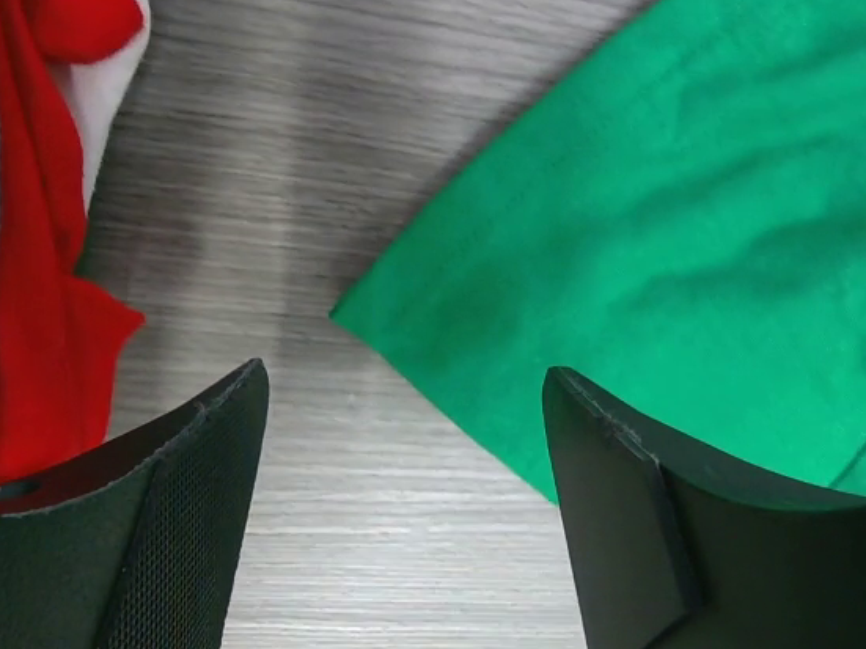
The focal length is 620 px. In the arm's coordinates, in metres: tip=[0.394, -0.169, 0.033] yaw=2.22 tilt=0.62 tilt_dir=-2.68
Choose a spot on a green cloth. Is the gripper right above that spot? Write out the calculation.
Green cloth: at (693, 230)
Spot straight below the gripper: (402, 354)
Gap right in the picture ≈ 0.078 m
Gap up in the picture ≈ 0.033 m
Picture right, in the arm's axes = (cos(yaw), sin(yaw)) = (cos(2.22), sin(2.22)) = (-0.605, 0.797)
Picture up, in the arm's axes = (-sin(yaw), cos(yaw)) = (-0.797, -0.605)
Move = gap right · picture right + gap up · picture up = 0.078 · (-0.605, 0.797) + 0.033 · (-0.797, -0.605) = (-0.073, 0.042) m
Goal = tip + move = (0.394, -0.169) + (-0.073, 0.042) = (0.321, -0.127) m
Length of the move = √((-0.073)² + 0.042²) = 0.084 m
Lined up (within 0.02 m)? 0.084 ≥ 0.02, so no
